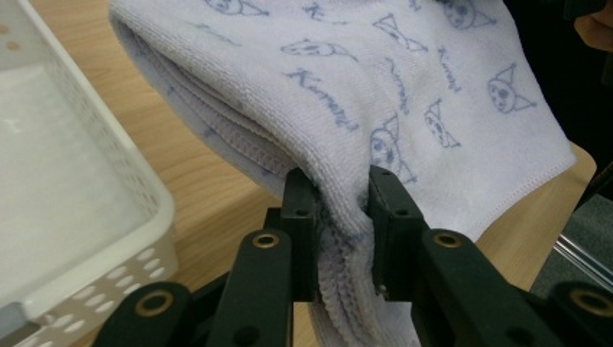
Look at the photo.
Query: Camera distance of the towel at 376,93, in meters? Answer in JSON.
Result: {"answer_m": 0.117}
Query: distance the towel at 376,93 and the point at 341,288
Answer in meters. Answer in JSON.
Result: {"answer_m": 0.071}
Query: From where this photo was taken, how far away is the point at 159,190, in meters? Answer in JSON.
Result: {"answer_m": 0.154}
